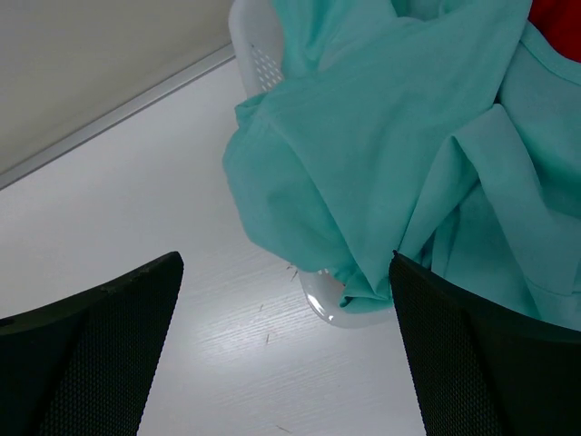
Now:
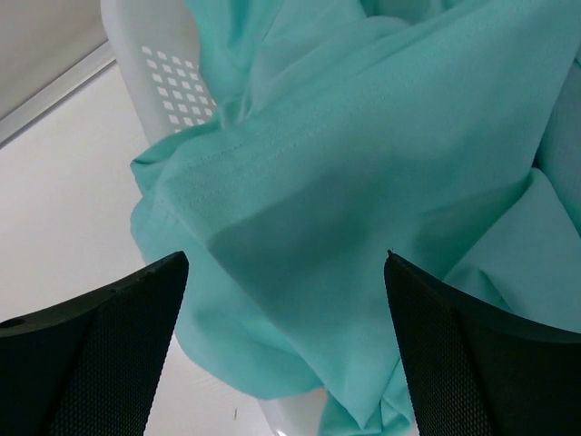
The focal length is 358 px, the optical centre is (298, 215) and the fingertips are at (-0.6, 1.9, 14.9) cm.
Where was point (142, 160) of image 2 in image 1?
[243, 104]
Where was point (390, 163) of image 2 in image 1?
[405, 95]
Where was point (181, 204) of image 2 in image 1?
[275, 114]
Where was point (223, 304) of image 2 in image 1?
[288, 189]
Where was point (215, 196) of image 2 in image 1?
[297, 110]
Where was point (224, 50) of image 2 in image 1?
[302, 49]
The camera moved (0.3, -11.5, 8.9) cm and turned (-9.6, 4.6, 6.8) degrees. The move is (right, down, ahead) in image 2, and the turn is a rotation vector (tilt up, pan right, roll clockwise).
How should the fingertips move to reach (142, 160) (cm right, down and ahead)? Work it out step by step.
Match in image 1: (243, 104)
Lens distortion: small
Corrected for the turn = (243, 104) rotated by (9.6, -4.6, -6.8) degrees = (190, 41)
Parallax in y = 41 − 160 = -119 px
Pixels from centre = 41 − 215 = -174 px
Depth = (focal length × move down − pixels from centre × move ahead) ÷ parallax = (358 × (-11.5) − (-174) × 8.9) ÷ (-119) = (-4117 − (-1548.6)) ÷ (-119) = -2568.4 ÷ (-119) = 21.6 cm
Right of the camera = (x − centre x) × depth ÷ focal length = (142 − 298) × 21.6 ÷ 358 = -9.4 cm
Down from the camera = (y − centre y) × depth ÷ focal length = (160 − 215) × 21.6 ÷ 358 = -3.3 cm
Offset = (right, down, depth) − fingertips = (-9.4, -3.3, 21.6) − (-0.6, 1.9, 14.9) = (-8.8, -5.2, 6.7) cm
Between the fingers? no
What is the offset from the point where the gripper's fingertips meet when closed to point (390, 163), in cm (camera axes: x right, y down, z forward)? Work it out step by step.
Match in image 1: (405, 95)
Lens distortion: small
Corrected for the turn = (405, 95) rotated by (9.6, -4.6, -6.8) degrees = (362, 16)
Parallax in y = 16 − 163 = -147 px
Pixels from centre = 16 − 215 = -199 px
Depth = (focal length × move down − pixels from centre × move ahead) ÷ parallax = (358 × (-11.5) − (-199) × 8.9) ÷ (-147) = (-4117 − (-1771.1)) ÷ (-147) = -2345.9 ÷ (-147) = 16.0 cm
Right of the camera = (x − centre x) × depth ÷ focal length = (390 − 298) × 16.0 ÷ 358 = 4.1 cm
Down from the camera = (y − centre y) × depth ÷ focal length = (163 − 215) × 16.0 ÷ 358 = -2.3 cm
Offset = (right, down, depth) − fingertips = (4.1, -2.3, 16.0) − (-0.6, 1.9, 14.9) = (4.7, -4.2, 1.1) cm
Between the fingers? no
